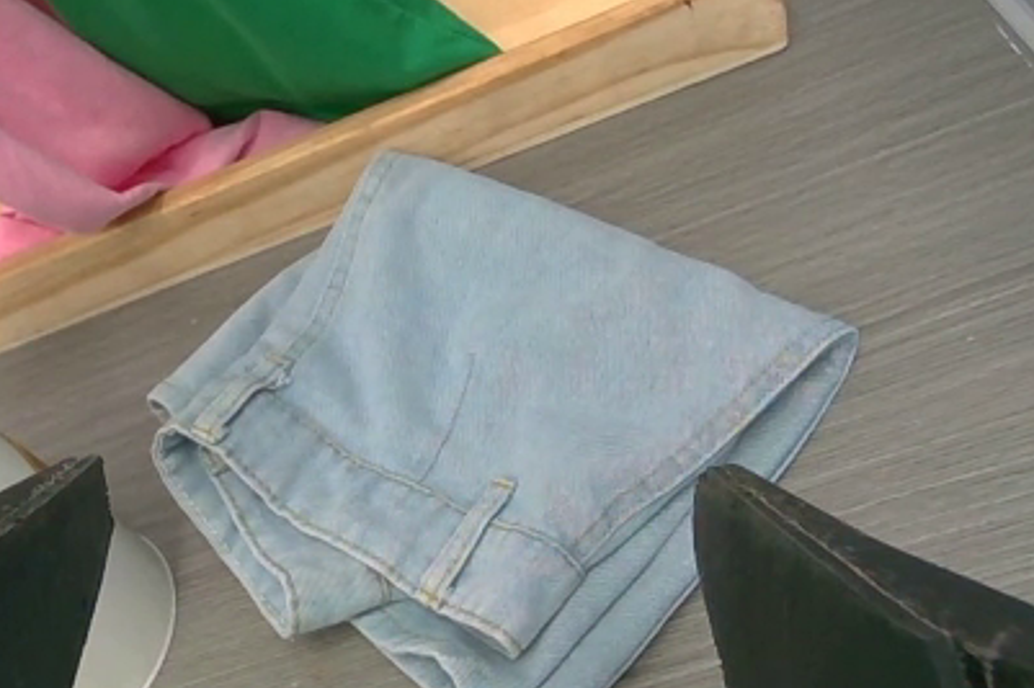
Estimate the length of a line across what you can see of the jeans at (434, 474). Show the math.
Real size ≈ 21.2 cm
Edges: (318, 627), (620, 231)
Size in the image = √((620 − 318)² + (627 − 231)²) = 498 px
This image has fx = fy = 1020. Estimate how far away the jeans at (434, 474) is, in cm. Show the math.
Distance = focal length × real size ÷ size in the image = 1020 × 21.2 ÷ 498 = 43.4 cm
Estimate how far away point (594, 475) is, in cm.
38.0
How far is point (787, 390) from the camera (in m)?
0.382
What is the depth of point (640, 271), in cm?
43.0
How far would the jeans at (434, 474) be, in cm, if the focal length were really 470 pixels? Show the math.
Distance = focal length × real size ÷ size in the image = 470 × 21.2 ÷ 498 = 20.0 cm
